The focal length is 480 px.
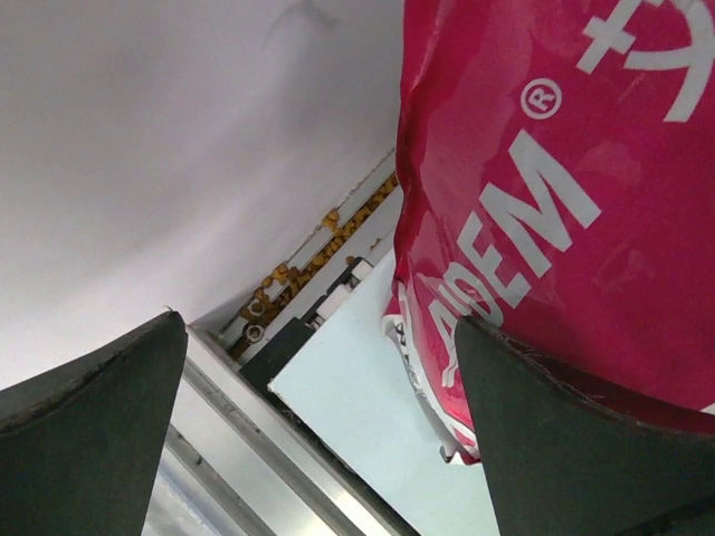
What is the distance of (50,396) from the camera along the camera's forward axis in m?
0.080

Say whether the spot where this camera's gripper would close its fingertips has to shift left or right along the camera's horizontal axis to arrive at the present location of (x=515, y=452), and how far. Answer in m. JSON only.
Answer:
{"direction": "right", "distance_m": 0.047}

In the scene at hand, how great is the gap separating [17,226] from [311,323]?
175 millimetres

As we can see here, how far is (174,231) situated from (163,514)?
0.478 feet

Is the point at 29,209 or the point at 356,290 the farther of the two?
the point at 356,290

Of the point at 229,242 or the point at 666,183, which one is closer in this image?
the point at 666,183

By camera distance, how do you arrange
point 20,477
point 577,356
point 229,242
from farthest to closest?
point 229,242
point 577,356
point 20,477

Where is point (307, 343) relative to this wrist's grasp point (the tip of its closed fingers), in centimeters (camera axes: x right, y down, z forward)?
(-1.3, 2.1, 9.9)

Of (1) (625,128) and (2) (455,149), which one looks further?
(2) (455,149)

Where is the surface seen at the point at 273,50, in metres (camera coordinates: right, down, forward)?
(-0.028, -0.071, 0.156)

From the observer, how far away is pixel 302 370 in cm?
24.5

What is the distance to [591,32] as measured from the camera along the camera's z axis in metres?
0.079

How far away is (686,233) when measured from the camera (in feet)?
0.278

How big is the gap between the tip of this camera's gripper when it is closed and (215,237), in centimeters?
8.8

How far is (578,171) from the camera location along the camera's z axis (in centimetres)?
9.2

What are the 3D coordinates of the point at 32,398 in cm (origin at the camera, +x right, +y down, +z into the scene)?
(-5.7, 2.3, 8.0)

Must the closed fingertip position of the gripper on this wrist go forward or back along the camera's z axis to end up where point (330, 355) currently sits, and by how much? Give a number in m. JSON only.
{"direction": "forward", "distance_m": 0.098}

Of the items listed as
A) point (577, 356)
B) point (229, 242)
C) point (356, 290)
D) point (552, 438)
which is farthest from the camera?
point (356, 290)

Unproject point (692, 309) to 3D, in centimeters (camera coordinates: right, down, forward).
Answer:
(6.0, 0.8, 9.1)

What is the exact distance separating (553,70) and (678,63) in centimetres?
1.8

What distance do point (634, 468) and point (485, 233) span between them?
61 millimetres

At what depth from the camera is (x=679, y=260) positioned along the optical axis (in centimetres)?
8.8

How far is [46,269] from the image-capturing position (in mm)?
139

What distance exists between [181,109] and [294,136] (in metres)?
0.073

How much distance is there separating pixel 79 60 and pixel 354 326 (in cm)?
17.8

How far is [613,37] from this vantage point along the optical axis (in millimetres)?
77

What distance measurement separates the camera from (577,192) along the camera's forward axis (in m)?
0.095
